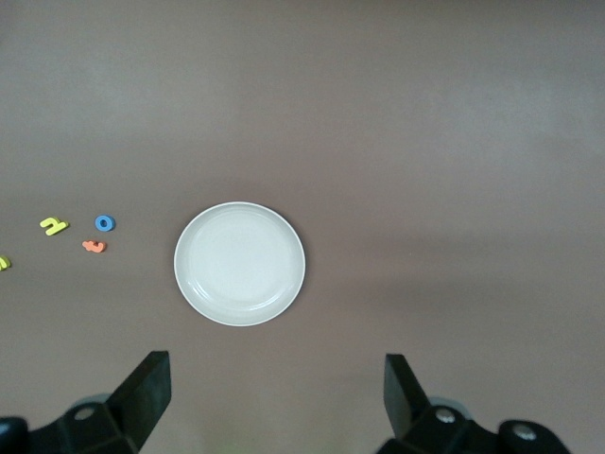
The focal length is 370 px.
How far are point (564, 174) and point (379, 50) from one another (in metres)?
0.353

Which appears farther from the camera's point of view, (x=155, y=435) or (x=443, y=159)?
(x=155, y=435)

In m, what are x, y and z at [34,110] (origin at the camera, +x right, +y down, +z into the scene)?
(-0.390, -0.171, 0.523)

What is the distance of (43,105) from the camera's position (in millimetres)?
522

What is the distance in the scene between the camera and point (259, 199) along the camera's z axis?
563 mm

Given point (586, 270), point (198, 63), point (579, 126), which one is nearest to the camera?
point (198, 63)

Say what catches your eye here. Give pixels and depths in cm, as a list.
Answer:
- beige plate (240, 264): 57.7 cm

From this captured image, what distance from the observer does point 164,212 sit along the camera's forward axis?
1.842 feet

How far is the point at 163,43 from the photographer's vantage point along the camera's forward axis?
512 millimetres

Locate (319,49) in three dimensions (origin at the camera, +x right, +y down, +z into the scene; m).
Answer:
(0.020, -0.257, 0.523)

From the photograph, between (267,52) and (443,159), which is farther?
(443,159)

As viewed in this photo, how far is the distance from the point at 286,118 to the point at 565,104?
42.6 centimetres

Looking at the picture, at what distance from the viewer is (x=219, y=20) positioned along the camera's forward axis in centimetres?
50.9

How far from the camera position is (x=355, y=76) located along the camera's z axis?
1.746 feet

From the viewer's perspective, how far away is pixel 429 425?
3.98 inches

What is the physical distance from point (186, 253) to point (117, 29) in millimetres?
330

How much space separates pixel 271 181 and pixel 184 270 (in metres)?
0.192

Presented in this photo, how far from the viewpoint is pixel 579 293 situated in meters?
0.616
